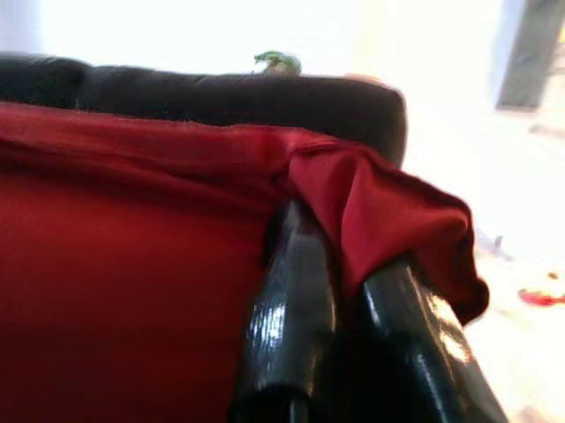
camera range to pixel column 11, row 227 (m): 0.091
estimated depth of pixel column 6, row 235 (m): 0.089
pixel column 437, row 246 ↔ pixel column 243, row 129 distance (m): 0.059
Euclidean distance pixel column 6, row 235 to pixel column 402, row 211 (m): 0.095
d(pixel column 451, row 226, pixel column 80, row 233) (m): 0.089
